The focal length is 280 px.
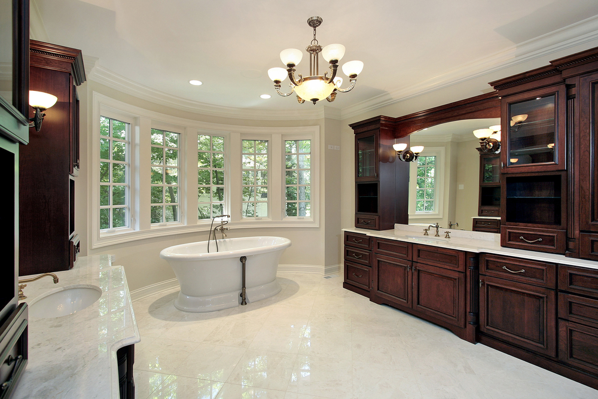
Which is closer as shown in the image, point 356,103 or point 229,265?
point 229,265

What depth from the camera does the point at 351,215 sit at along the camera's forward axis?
4.42 metres

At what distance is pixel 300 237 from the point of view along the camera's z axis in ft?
15.1

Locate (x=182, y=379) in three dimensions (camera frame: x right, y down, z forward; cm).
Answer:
(-82, 127, 196)

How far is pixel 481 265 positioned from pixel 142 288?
148 inches

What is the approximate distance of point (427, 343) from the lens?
246 centimetres

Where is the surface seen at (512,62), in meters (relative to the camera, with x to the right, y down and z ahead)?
(2.01, -1.29, 2.62)

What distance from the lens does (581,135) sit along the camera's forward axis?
202 centimetres

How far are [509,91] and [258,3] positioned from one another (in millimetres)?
2186

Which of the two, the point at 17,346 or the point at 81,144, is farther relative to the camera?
the point at 81,144

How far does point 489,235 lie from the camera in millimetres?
2746

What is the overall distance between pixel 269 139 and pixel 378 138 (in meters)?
1.88

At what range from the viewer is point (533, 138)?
91.0 inches

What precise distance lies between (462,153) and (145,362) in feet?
11.6

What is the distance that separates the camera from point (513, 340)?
224cm

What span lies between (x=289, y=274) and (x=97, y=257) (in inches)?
105

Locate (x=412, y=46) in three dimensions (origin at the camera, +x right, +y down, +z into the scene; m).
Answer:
(1.05, -1.41, 2.56)

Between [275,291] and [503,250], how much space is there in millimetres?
2517

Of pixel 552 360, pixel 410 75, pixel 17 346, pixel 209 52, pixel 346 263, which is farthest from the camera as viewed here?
pixel 346 263

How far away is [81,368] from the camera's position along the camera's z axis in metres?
0.87

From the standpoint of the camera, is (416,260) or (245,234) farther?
(245,234)

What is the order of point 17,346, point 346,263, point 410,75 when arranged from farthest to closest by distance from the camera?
point 346,263 > point 410,75 > point 17,346

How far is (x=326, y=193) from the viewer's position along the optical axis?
14.6ft
